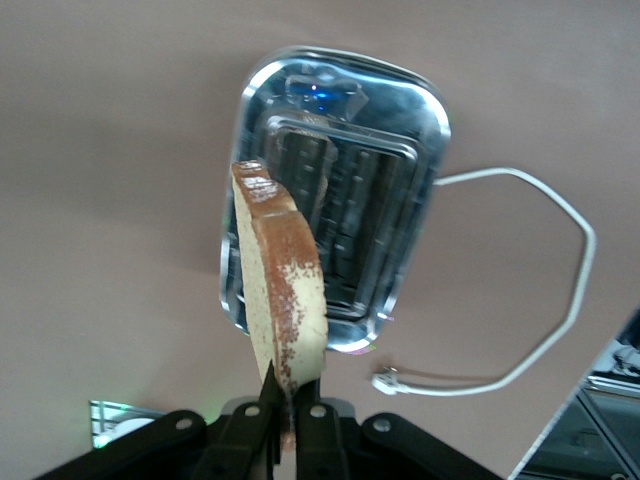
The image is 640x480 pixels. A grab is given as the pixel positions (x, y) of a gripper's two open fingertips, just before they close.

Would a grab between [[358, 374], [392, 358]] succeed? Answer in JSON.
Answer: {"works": false, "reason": "misses"}

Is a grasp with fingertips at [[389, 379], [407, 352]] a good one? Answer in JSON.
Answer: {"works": false, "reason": "finger_hits_object"}

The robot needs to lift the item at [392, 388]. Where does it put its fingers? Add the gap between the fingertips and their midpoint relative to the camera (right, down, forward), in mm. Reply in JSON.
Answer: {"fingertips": [[374, 390], [406, 373]], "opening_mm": 61, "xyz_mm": [107, 222, 611]}

